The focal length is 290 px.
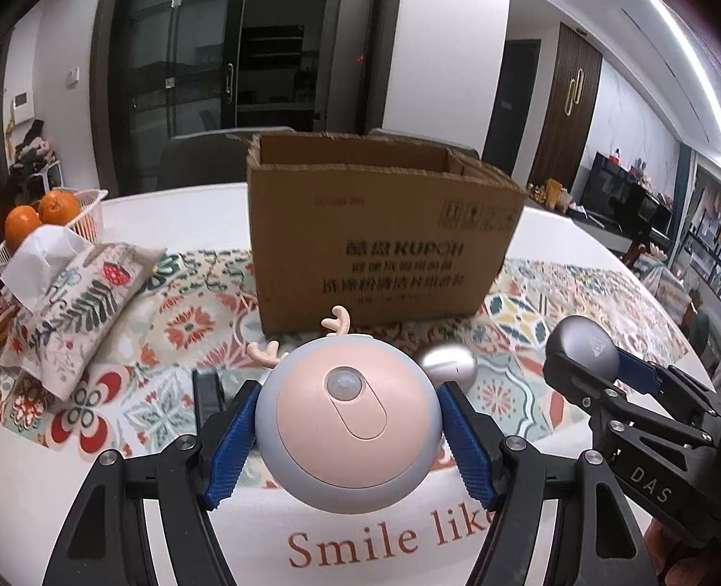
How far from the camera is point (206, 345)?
230 mm

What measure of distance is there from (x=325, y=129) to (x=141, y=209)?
124.5 centimetres

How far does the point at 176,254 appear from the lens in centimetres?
33.5

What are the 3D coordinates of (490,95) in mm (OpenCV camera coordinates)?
(690, -1050, 1179)

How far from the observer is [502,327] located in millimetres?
301

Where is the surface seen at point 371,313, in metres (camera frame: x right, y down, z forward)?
(0.010, 0.018, 0.259)

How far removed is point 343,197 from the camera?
0.589ft

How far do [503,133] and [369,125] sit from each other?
2220mm

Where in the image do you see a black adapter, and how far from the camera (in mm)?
[205,395], 167 mm

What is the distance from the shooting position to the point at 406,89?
3.734ft

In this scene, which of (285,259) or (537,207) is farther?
(537,207)

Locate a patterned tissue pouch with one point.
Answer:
[76, 300]

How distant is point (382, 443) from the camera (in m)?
0.082

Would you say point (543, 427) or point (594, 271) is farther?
point (594, 271)

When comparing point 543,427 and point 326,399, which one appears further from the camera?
point 543,427

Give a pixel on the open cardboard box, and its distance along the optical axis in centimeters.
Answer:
(382,252), 21.8 centimeters

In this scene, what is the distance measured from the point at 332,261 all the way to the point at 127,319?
231 mm

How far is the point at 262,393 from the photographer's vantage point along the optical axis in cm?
9.6

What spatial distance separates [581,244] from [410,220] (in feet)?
2.220

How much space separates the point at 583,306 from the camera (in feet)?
1.200
